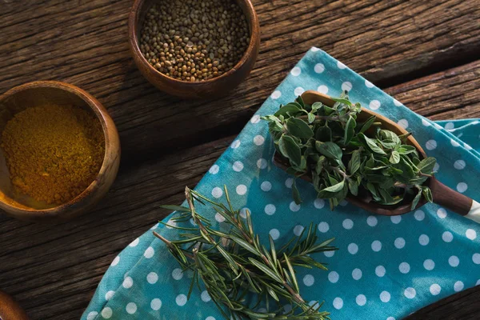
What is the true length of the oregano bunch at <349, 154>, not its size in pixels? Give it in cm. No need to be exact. 13 cm.
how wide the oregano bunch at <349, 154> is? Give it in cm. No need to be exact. 8 cm.
